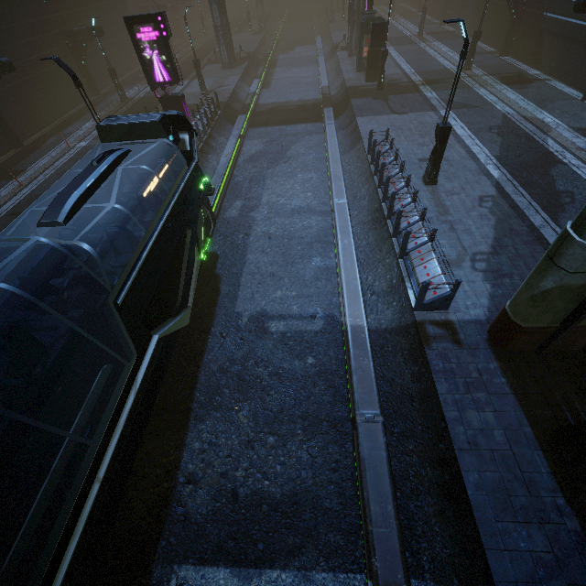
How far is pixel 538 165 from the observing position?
13.9 meters

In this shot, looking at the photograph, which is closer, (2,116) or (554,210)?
(554,210)

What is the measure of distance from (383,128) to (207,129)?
1175cm

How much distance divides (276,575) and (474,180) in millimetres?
15870

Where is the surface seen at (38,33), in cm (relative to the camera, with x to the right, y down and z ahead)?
(-2054, -2099, 2369)

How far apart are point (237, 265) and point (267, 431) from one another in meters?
6.96

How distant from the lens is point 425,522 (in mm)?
6363

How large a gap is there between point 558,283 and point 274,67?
1597 inches

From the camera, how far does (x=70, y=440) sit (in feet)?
16.0

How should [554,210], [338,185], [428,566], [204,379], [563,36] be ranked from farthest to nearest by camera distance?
[563,36]
[338,185]
[554,210]
[204,379]
[428,566]

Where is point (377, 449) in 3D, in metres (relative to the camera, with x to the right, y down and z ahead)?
(2.00, 3.69, 6.93)

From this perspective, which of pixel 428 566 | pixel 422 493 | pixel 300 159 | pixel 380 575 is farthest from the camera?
pixel 300 159

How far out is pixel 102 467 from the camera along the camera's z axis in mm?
5176

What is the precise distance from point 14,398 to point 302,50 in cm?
4990

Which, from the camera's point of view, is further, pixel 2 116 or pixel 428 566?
pixel 2 116

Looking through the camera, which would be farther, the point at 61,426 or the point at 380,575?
the point at 61,426

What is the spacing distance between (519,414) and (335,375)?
4534mm

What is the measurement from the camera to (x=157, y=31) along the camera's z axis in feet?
54.2

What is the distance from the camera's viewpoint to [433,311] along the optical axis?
8922 millimetres

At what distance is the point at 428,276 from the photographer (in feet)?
30.2

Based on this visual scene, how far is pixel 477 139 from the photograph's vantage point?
16094mm

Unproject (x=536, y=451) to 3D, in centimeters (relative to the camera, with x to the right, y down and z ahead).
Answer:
(525, 343, 632)

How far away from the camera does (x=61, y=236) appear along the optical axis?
23.0ft
